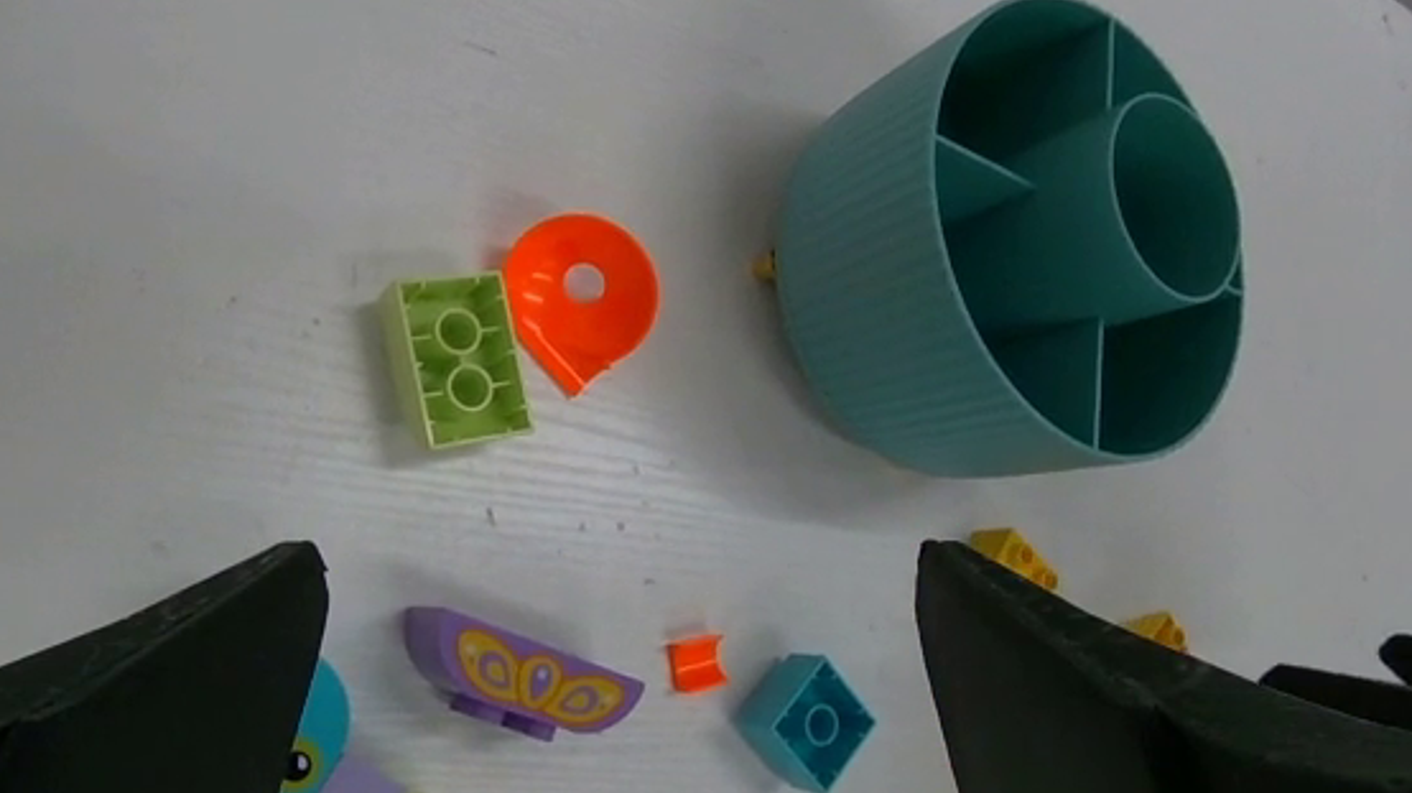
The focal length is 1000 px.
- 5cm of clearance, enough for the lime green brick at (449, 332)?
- yes
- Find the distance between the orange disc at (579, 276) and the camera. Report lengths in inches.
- 12.2in
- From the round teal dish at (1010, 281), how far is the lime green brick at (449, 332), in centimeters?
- 17.2cm
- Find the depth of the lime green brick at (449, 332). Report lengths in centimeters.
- 28.5cm
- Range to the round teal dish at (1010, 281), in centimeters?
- 30.9cm
